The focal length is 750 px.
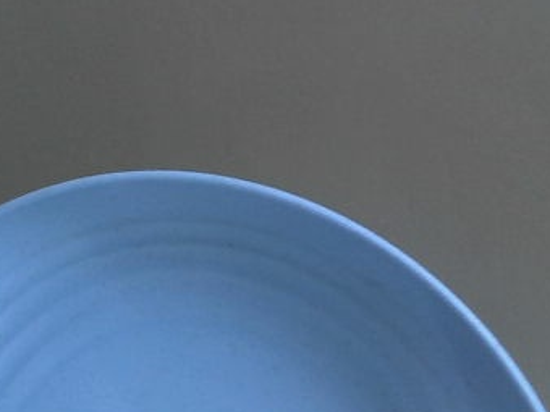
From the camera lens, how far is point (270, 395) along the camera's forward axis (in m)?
0.23

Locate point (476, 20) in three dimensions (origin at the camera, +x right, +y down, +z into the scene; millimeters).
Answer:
(58, -54, 214)

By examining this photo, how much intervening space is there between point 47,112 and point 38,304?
0.199ft

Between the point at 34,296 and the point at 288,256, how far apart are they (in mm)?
79

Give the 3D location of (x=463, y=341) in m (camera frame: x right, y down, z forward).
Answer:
(0.049, 0.035, 0.197)

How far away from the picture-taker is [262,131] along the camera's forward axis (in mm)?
227

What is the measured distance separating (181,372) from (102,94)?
9.0 cm

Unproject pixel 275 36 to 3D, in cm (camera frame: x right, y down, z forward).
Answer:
(0.0, -5.1, 22.5)

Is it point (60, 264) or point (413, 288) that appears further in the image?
point (60, 264)

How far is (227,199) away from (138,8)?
0.07 meters

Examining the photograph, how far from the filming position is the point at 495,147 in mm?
215

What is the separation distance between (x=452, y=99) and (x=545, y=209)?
0.04 meters

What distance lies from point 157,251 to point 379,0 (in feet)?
0.33

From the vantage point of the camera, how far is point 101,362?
0.766ft

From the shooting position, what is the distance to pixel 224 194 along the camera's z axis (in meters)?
0.20

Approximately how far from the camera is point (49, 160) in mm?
239

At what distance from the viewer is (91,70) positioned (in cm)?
23.5

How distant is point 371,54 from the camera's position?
220 mm

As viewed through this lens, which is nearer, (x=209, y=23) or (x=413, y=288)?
(x=413, y=288)

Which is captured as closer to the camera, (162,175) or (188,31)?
(162,175)

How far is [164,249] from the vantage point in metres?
0.22
